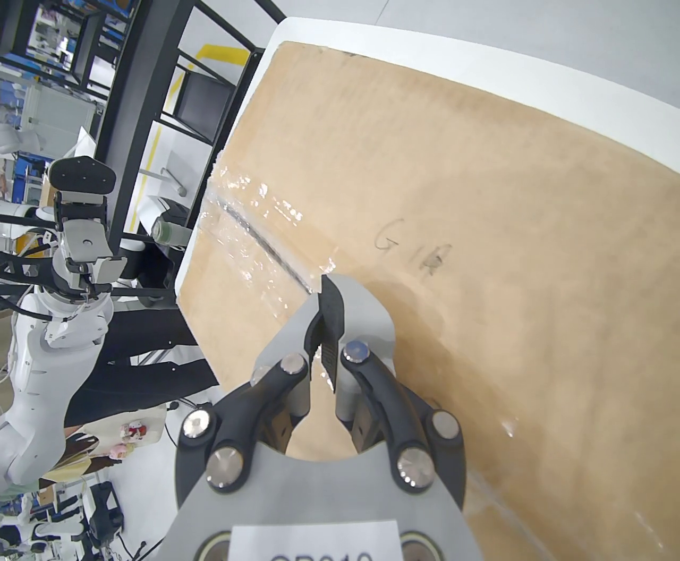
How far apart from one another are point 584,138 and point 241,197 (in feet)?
0.61

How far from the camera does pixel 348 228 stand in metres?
0.13

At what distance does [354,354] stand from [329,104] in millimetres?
141

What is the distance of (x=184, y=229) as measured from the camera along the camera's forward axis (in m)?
0.94

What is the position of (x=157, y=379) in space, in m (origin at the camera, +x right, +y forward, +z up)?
(-0.552, 0.810, -0.314)

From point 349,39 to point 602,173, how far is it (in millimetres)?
389

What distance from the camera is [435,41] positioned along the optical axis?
0.26 metres

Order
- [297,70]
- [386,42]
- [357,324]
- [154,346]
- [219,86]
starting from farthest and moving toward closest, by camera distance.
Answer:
[219,86]
[154,346]
[386,42]
[297,70]
[357,324]

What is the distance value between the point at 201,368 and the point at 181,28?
38.43 inches

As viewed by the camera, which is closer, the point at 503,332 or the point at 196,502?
the point at 196,502

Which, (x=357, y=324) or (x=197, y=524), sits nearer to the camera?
(x=197, y=524)

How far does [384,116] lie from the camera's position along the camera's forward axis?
0.12 meters

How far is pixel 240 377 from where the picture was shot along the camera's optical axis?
0.18 meters

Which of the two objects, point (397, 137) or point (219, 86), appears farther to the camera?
point (219, 86)

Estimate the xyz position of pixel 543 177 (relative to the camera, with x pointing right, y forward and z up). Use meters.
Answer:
(0.077, 0.087, 0.038)

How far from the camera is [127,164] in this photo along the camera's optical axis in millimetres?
533

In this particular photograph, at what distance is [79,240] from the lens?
26.0cm

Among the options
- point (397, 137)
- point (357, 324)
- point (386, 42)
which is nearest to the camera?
point (357, 324)

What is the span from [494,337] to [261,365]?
8.5cm

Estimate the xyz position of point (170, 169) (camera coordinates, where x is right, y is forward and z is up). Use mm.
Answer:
(-1236, 1926, 860)

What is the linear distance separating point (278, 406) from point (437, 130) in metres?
0.12

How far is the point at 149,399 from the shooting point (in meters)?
0.79

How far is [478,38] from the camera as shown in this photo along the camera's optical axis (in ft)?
2.61
